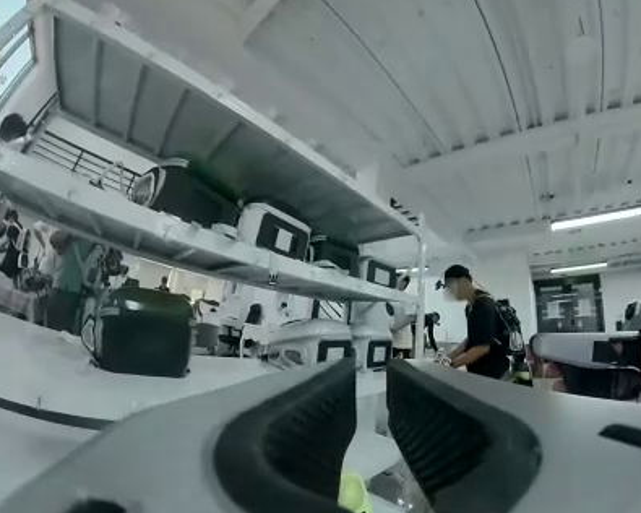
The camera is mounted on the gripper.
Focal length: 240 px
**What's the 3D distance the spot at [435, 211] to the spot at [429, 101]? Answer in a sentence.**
distance from the spot at [435, 211] to the spot at [429, 101] is roughly 5.8 feet

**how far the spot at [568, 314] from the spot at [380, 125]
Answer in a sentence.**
Taking depth into account, the spot at [568, 314] and the spot at [380, 125] are 19.6 feet apart.

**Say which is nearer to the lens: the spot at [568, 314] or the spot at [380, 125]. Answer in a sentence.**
For the spot at [568, 314] versus the spot at [380, 125], closer to the camera is the spot at [380, 125].

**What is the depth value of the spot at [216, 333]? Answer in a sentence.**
The estimated depth of the spot at [216, 333] from the camera is 9.3 feet.

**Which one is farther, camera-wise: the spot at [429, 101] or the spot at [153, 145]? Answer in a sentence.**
Ranking the spot at [429, 101] and the spot at [153, 145] by depth, the farther comes out as the spot at [429, 101].

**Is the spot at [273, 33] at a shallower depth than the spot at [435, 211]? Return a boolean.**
true

